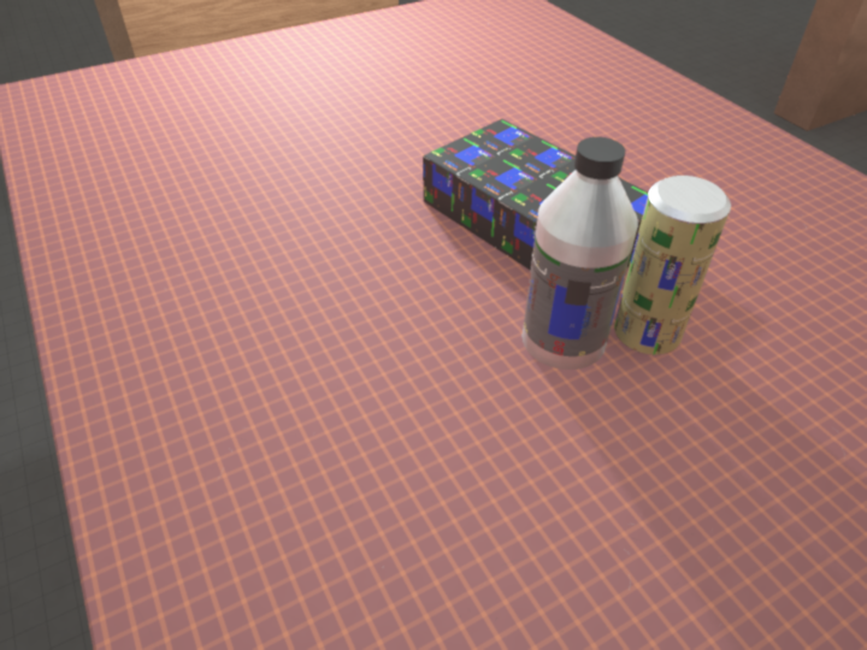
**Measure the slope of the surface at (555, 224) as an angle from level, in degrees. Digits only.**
59

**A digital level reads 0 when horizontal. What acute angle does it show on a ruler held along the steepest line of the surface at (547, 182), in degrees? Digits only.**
0

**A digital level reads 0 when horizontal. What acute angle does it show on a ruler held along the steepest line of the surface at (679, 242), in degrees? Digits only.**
90

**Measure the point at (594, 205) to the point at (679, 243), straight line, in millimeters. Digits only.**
69

